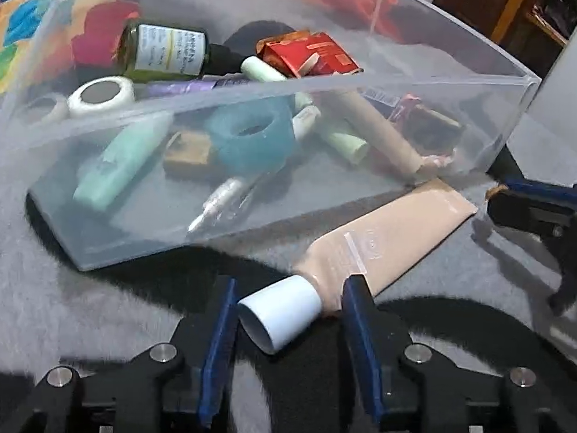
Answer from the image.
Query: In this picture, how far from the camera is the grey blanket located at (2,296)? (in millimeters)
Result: about 110 mm
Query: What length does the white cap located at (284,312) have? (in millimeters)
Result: about 29 mm
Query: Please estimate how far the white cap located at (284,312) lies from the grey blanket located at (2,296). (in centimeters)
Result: about 12.1 cm
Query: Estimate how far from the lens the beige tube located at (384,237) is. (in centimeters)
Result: about 15.0 cm
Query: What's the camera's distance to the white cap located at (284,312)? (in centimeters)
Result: about 11.3 cm
